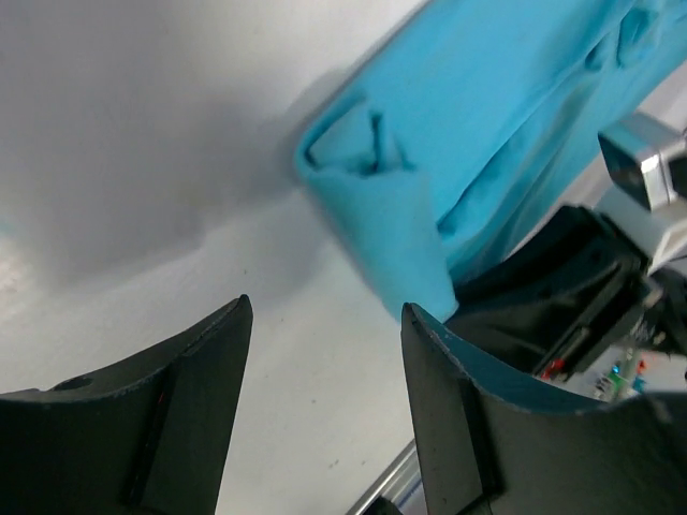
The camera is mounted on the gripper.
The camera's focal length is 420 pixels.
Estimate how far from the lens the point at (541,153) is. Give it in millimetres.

285 millimetres.

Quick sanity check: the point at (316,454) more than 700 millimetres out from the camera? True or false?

False.

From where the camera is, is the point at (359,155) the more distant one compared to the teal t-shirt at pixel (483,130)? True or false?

False.

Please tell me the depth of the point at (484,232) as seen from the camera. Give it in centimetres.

28.8 centimetres.

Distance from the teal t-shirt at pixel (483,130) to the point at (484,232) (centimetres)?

7.3 centimetres.

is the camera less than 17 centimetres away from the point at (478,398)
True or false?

True.

